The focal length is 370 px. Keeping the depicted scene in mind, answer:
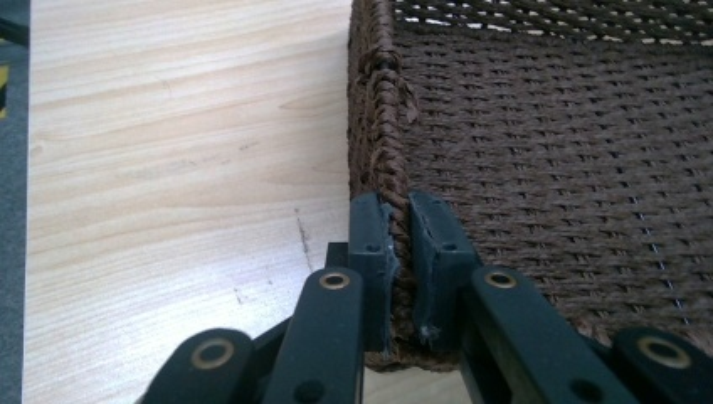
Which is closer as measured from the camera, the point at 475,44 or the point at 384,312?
the point at 384,312

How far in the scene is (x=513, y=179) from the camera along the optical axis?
225mm

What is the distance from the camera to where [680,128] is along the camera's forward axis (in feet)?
0.852

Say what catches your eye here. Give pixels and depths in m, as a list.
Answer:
- basket (537, 152): 0.236 m

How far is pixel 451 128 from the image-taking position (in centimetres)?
23.6

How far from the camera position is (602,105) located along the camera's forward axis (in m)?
0.263

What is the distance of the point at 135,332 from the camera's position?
0.626 ft

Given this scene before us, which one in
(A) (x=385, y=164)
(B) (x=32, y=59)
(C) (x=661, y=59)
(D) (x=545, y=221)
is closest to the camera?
(A) (x=385, y=164)

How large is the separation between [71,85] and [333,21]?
0.200m

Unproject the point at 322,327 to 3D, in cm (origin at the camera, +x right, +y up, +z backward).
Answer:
(-0.6, -2.1, -6.0)

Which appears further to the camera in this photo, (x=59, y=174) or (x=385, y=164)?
(x=59, y=174)

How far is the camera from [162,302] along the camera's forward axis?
19.8 centimetres

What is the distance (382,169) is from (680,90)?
0.967 feet

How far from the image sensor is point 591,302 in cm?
19.4

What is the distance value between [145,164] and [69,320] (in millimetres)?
98

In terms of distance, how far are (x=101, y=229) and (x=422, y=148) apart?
7.78 inches

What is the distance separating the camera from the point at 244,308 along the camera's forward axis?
0.656 ft

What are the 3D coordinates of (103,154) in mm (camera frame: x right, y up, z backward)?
(-165, 31, -235)
